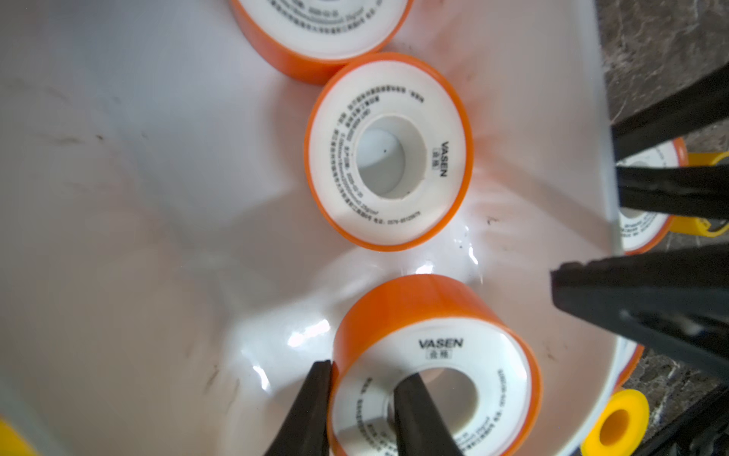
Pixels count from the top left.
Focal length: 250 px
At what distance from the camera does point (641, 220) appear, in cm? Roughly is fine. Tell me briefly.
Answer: Estimated at 15 centimeters.
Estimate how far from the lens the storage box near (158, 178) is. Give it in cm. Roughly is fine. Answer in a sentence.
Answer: It's about 10 centimeters away.
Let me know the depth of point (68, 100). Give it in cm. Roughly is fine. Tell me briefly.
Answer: 9 centimeters, roughly.
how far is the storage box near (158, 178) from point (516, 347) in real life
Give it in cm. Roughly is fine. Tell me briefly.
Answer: Somewhere around 14 centimeters.
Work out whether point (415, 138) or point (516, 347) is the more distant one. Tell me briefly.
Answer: Looks like point (415, 138).
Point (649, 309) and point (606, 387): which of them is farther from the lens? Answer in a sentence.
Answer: That would be point (606, 387).
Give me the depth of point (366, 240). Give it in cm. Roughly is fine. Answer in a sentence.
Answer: Its depth is about 11 centimeters.
